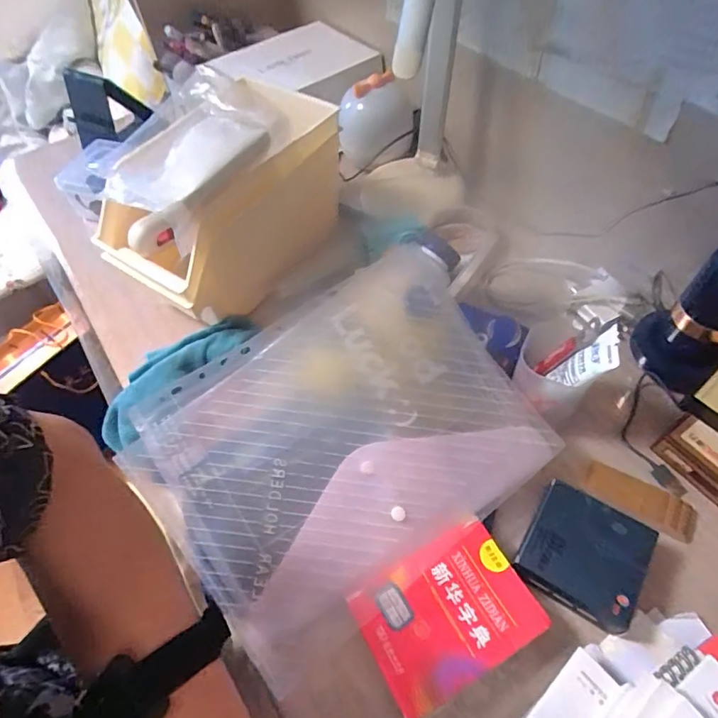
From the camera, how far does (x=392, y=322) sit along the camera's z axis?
1.465 ft

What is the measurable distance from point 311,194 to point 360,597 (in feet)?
1.476

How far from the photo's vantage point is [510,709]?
387mm

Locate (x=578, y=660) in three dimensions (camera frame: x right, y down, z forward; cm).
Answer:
(16.6, 22.9, 37.1)

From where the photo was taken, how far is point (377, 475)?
0.431 metres

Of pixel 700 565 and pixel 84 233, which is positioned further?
pixel 84 233

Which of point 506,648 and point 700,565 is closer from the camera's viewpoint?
point 506,648

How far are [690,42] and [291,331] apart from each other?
0.425 meters

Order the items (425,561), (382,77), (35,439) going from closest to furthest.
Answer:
(35,439), (425,561), (382,77)

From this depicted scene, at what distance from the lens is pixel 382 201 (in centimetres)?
73.9

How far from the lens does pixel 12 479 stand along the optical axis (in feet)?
0.745

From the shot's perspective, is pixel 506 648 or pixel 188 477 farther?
pixel 188 477

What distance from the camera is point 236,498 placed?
16.75 inches

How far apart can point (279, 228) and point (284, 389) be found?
22.4 centimetres

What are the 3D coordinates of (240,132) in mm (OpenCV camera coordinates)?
(-120, -231, 499)

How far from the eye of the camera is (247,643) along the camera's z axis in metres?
0.392

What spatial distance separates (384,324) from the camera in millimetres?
445

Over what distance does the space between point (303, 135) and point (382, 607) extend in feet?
1.546

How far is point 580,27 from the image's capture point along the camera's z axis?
47.7cm

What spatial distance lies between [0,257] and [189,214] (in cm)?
97.1

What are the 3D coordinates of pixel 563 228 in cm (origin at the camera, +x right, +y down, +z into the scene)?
(24.7, -15.8, 59.1)

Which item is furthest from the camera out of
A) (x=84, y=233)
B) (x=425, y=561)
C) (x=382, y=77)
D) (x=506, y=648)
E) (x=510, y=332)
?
(x=84, y=233)

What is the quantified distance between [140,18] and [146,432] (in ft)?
3.664
